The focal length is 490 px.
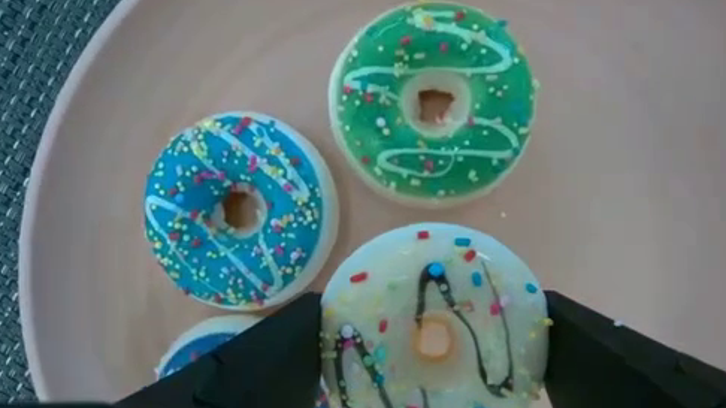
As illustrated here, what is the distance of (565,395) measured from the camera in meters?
0.087

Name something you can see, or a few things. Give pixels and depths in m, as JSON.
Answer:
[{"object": "green donut", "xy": [430, 100], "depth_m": 0.116}]

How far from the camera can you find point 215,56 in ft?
0.398

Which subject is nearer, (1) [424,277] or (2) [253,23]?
(1) [424,277]

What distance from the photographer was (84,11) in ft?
0.463

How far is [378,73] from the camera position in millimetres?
111

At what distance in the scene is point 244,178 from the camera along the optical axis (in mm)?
117

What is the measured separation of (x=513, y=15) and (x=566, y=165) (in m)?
0.040

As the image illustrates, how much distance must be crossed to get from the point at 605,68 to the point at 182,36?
104 mm

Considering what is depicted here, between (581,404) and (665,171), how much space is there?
0.234 feet

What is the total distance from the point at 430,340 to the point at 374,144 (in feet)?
0.150

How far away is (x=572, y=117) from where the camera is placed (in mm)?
124

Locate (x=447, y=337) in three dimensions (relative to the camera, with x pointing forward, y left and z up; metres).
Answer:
(0.093, -0.017, -0.026)

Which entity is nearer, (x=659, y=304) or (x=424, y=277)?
(x=424, y=277)

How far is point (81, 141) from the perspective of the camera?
11.9 cm

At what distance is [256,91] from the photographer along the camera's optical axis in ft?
0.411

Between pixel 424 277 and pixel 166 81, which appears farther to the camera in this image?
pixel 166 81

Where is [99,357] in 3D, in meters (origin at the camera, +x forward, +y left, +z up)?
(0.128, 0.069, -0.040)
